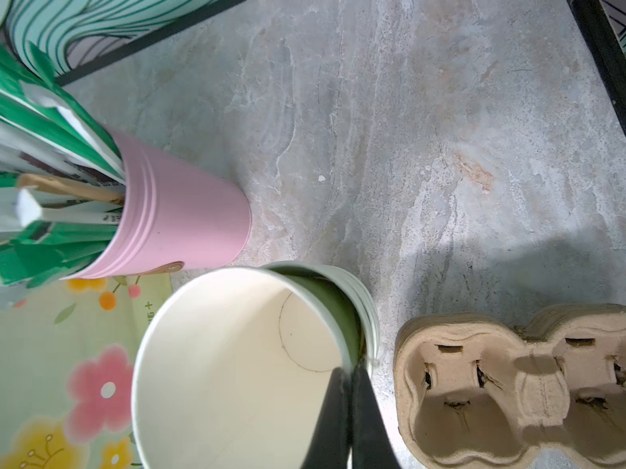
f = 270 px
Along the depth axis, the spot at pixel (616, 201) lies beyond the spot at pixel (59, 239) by 75 millimetres.
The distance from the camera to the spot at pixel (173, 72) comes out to 391 millimetres.
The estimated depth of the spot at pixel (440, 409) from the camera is 230 millimetres.
